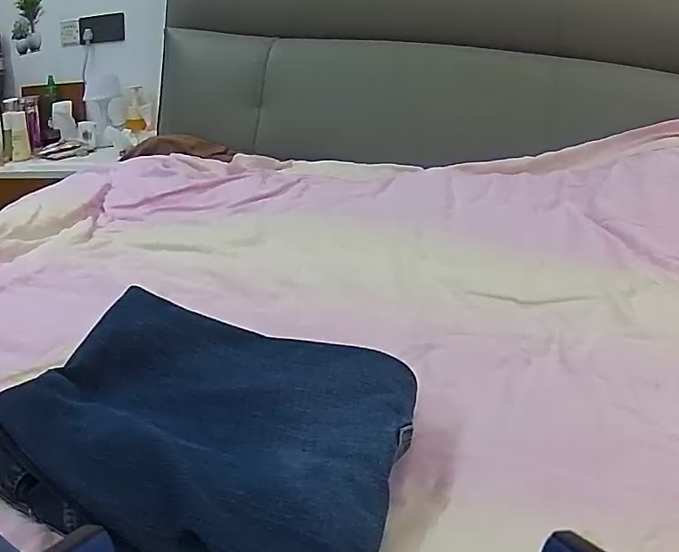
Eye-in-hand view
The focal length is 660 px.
Input: Is the surface at x=319, y=402 in front of the surface at x=313, y=503, as seen from the camera?
[A] No
[B] Yes
Output: [A]
Input: Which is further off, the surface at x=448, y=106 or the surface at x=625, y=545?
[A] the surface at x=448, y=106
[B] the surface at x=625, y=545
Output: [A]
Input: What's the straight distance from the surface at x=625, y=545 over to the surface at x=313, y=503?
[A] 21cm
[B] 13cm
[C] 8cm
Output: [A]
Input: The surface at x=172, y=201 further away than the surface at x=28, y=64?
[A] Yes
[B] No
Output: [B]
